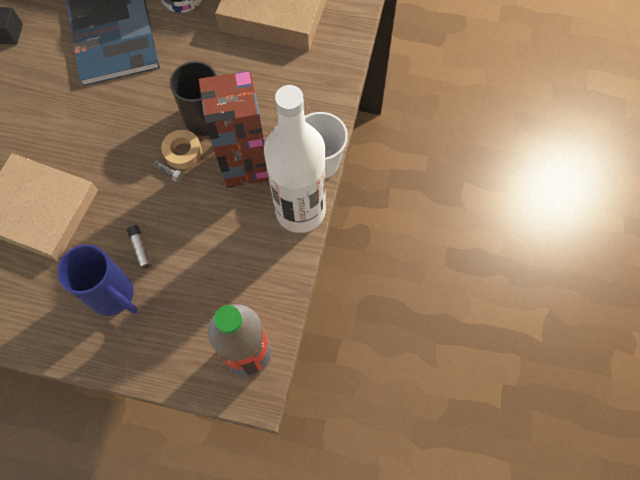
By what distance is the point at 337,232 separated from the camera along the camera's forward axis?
5.377 ft

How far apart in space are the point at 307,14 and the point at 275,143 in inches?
15.05

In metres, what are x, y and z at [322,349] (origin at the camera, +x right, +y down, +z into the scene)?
(0.006, 0.257, 1.533)

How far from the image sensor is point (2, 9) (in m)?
1.076

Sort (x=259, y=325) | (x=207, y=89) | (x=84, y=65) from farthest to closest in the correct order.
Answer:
(x=84, y=65), (x=207, y=89), (x=259, y=325)

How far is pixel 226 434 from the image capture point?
1.467m

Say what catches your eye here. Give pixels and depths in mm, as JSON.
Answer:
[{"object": "bottle", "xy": [295, 165], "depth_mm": 788}]

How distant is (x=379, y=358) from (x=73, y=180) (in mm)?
830

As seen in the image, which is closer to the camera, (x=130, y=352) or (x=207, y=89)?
(x=207, y=89)

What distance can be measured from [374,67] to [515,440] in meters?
0.920

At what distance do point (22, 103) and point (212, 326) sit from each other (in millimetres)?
564

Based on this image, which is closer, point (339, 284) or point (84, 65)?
point (84, 65)

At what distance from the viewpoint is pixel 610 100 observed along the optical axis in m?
1.767

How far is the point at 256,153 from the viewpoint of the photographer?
92.0 cm

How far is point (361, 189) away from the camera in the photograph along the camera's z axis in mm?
1681

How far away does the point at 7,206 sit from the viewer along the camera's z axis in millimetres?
964

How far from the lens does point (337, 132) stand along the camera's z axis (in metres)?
0.968

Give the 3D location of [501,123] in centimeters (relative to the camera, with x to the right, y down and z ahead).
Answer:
(48.4, -31.1, 174.6)
